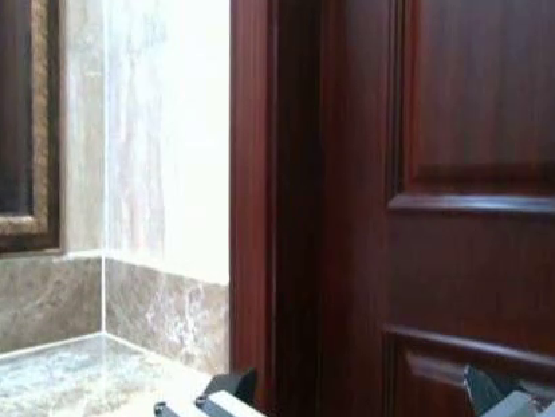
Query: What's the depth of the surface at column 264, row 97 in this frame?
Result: roughly 0.602 meters
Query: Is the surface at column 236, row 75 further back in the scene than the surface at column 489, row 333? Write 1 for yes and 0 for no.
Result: 1
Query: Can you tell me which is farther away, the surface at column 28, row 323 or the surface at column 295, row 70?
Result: the surface at column 28, row 323
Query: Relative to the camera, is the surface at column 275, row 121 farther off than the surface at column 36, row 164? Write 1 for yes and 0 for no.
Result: 0
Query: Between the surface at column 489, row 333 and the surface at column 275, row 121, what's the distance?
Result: roughly 0.349 meters
